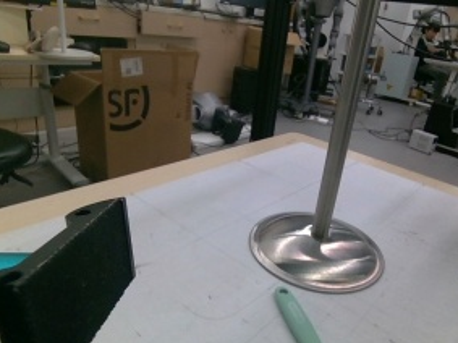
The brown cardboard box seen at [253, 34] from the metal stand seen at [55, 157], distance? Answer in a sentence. As the crow flies, the brown cardboard box seen at [253, 34] to the metal stand seen at [55, 157] is 2183 mm.
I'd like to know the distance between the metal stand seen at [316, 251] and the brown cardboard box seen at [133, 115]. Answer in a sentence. The 3D distance between the metal stand seen at [316, 251] and the brown cardboard box seen at [133, 115] comes to 1512 mm.
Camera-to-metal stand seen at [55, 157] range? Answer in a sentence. Judging by eye, the metal stand seen at [55, 157] is 1790 mm from the camera.
